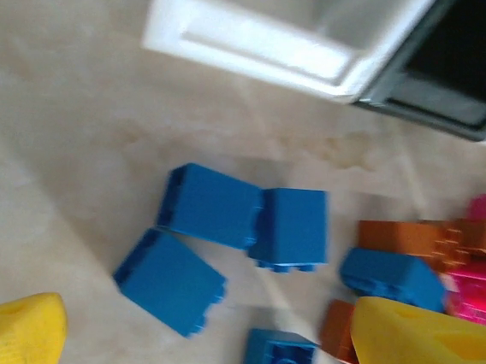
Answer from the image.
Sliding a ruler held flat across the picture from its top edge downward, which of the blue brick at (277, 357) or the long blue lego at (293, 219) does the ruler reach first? The long blue lego
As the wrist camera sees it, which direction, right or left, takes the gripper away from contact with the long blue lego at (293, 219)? Left
